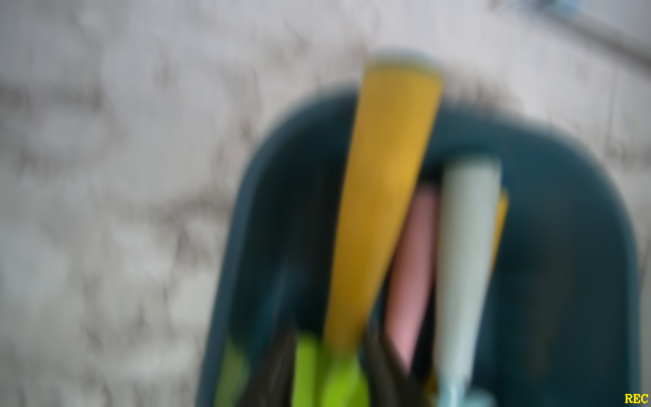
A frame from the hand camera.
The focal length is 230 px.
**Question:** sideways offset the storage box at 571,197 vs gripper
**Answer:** 11.4 centimetres to the right

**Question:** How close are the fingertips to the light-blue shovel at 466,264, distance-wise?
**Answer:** Approx. 7.3 centimetres

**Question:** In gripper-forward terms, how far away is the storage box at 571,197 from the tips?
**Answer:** Approx. 3.6 centimetres

